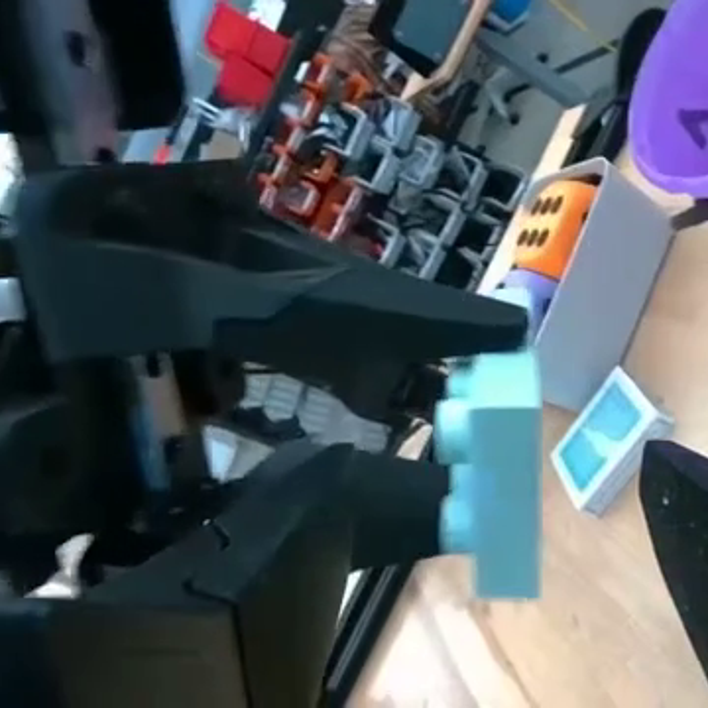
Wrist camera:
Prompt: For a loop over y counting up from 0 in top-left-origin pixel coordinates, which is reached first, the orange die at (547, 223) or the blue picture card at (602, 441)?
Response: the orange die

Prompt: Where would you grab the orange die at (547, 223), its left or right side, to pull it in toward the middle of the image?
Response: left

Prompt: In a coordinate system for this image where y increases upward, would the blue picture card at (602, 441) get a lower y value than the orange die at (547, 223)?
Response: yes

